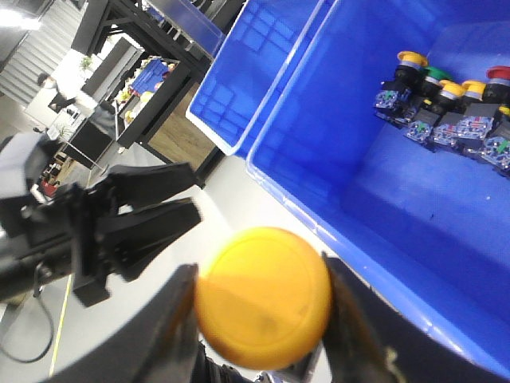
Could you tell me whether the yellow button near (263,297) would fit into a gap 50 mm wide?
Yes
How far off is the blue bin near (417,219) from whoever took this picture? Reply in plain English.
Somewhere near 458 mm.
